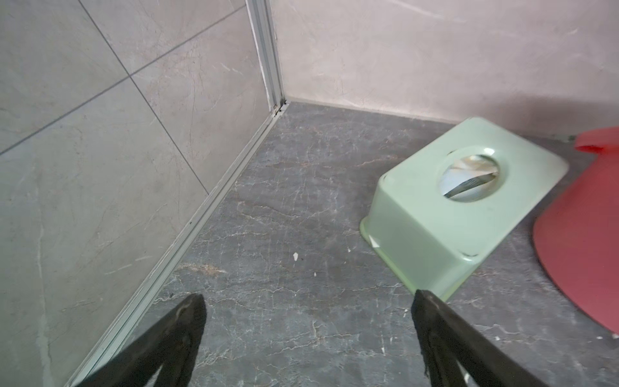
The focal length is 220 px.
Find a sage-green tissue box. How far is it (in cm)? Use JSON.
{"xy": [450, 202], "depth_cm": 20.1}
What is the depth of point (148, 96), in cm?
27.6
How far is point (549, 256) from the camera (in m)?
0.24
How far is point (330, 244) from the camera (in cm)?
29.3
